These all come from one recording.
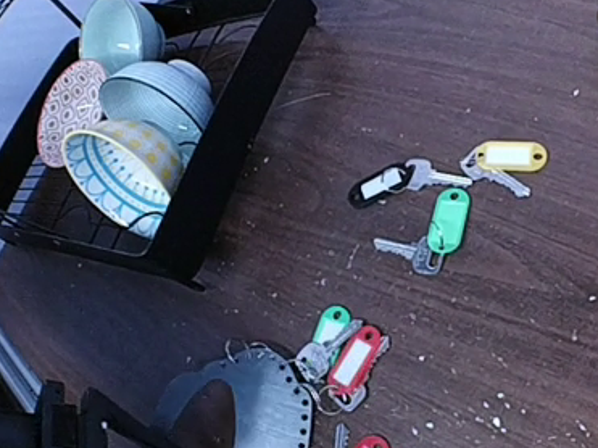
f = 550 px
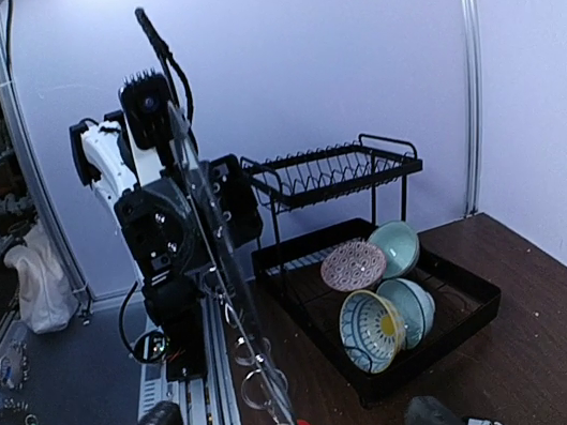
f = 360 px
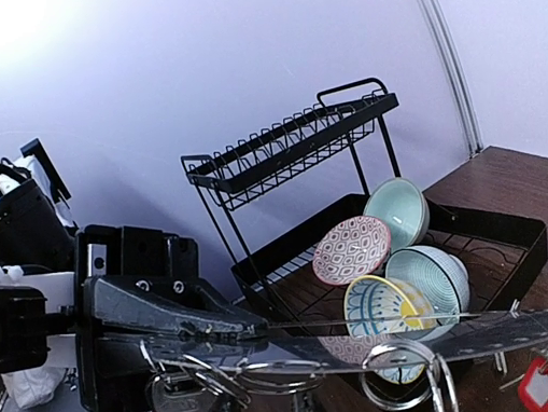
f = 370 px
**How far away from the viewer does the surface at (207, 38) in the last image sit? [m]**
about 0.569m

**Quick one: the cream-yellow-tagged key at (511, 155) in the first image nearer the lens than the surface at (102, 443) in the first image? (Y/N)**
N

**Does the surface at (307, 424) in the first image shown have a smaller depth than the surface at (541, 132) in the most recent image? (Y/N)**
Y

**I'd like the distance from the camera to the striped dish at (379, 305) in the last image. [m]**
about 0.392m

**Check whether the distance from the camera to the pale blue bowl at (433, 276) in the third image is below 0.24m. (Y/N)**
N

